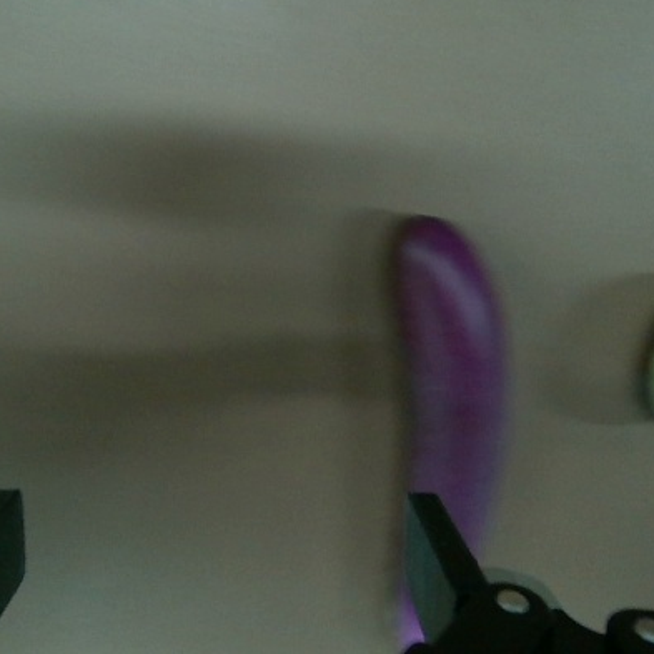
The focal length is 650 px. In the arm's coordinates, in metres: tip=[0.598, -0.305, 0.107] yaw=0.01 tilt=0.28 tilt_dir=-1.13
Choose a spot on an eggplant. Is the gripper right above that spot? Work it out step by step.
Eggplant: pixel (448, 355)
Spot straight below the gripper: (198, 318)
Gap right in the image ≈ 0.099 m
Gap up in the image ≈ -0.010 m
Image right, in the arm's axes = (cos(yaw), sin(yaw)) = (cos(0.01), sin(0.01)) = (1.000, 0.010)
Image up, in the arm's axes = (-sin(yaw), cos(yaw)) = (-0.010, 1.000)
Move = gap right * image right + gap up * image up = 0.099 * (1.000, 0.010) + (-0.010) * (-0.010, 1.000) = (0.099, -0.009) m
Target = tip + move = (0.598, -0.305) + (0.099, -0.009) = (0.697, -0.314) m
Distance to move = sqrt(0.099^2 + (-0.009)^2) = 0.099 m
Lined up (within 0.02 m)? 0.099 >= 0.02, so no
